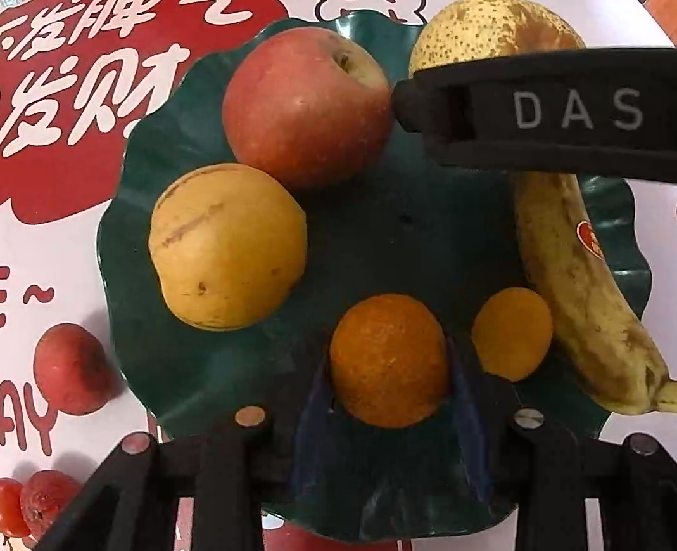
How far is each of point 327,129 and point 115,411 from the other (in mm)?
135

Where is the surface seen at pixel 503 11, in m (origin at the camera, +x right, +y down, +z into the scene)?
(0.049, -0.082, 0.093)

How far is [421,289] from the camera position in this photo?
152 mm

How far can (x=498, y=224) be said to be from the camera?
163 mm

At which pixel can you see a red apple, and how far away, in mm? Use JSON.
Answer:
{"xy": [308, 105], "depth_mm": 116}

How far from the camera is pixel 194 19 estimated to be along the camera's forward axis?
0.201m

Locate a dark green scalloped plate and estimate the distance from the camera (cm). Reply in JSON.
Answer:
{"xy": [133, 222], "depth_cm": 13.4}

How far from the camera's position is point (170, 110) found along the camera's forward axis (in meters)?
0.148

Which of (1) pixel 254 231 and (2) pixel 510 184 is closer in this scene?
(1) pixel 254 231

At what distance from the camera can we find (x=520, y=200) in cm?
14.9

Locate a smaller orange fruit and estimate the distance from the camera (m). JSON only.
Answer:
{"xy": [512, 333], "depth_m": 0.124}

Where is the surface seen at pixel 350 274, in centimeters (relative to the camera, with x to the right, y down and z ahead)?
(0.5, 0.0, 15.1)

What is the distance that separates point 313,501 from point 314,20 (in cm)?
25.0

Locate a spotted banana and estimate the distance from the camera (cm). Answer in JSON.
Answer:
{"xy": [584, 285], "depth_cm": 12.5}

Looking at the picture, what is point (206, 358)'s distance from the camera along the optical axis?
0.130 metres

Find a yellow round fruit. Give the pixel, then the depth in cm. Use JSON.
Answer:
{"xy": [226, 248], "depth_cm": 10.3}

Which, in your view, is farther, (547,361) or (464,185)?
(464,185)

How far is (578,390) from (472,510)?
63 millimetres

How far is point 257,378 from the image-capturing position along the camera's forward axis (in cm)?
13.3

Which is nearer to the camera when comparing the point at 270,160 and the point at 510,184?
the point at 270,160

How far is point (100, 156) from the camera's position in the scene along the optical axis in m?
0.166

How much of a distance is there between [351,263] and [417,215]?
1.41 inches
